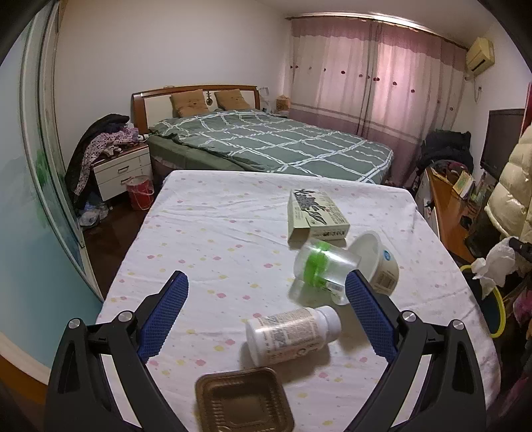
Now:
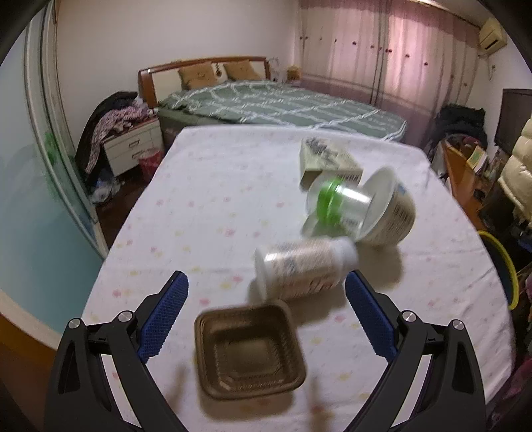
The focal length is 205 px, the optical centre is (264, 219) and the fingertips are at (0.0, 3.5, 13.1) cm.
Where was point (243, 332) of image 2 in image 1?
[237, 390]
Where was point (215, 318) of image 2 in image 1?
[213, 380]
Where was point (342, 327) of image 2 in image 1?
[326, 382]
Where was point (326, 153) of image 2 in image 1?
[314, 207]
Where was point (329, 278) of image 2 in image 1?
[314, 345]
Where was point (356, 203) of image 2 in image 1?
[343, 267]
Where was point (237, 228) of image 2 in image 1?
[227, 290]
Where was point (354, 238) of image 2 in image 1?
[340, 300]
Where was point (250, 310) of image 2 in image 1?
[243, 374]
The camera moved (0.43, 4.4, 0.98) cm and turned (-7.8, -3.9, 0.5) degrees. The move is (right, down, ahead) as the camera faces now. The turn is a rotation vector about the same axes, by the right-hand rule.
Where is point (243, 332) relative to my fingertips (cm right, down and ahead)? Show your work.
Match in image 1: (237, 390)
Lens distortion: too large to triangulate
Estimated depth: about 15.2 cm
Right of the camera: about -1.8 cm
Down from the camera: about 9.5 cm
From the fingertips = (right, down, depth) - fingertips = (-1.8, 9.5, 15.2) - (0.0, 3.5, 13.1) = (-1.8, 6.0, 2.1) cm
Is that point where the fingertips would close? no
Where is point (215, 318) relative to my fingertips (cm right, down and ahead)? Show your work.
Match in image 1: (213, 380)
Lens distortion: too large to triangulate
Estimated depth: about 14.2 cm
Right of the camera: about -3.7 cm
Down from the camera: about 7.7 cm
From the fingertips = (right, down, depth) - fingertips = (-3.7, 7.7, 14.2) - (0.0, 3.5, 13.1) = (-3.7, 4.2, 1.1) cm
Is that point where the fingertips would close? no
